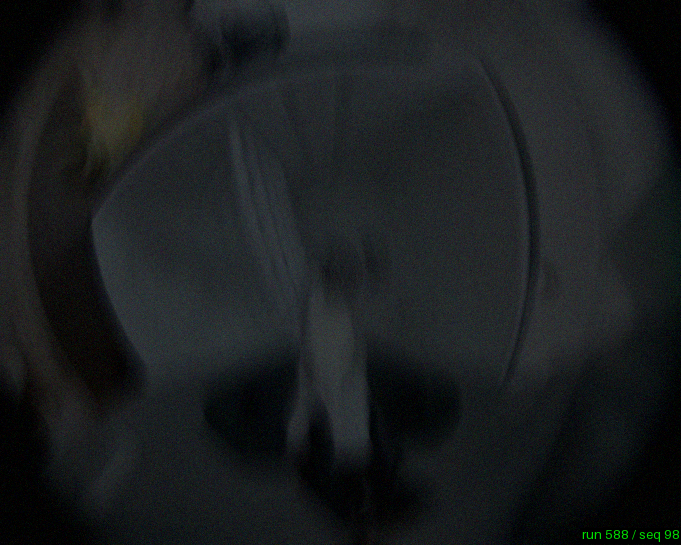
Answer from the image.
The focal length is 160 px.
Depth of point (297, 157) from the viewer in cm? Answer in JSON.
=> {"answer_cm": 16.7}
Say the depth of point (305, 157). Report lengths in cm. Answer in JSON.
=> {"answer_cm": 17.5}
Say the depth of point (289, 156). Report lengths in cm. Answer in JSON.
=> {"answer_cm": 15.9}
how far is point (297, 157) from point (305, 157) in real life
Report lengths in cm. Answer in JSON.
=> {"answer_cm": 1.1}
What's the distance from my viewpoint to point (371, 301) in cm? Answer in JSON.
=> {"answer_cm": 30.9}
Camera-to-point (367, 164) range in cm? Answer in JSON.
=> {"answer_cm": 22.4}
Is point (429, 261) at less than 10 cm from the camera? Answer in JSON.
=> {"answer": false}
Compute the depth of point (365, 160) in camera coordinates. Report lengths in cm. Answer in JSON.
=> {"answer_cm": 21.3}
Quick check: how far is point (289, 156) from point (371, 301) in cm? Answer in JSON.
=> {"answer_cm": 27.3}
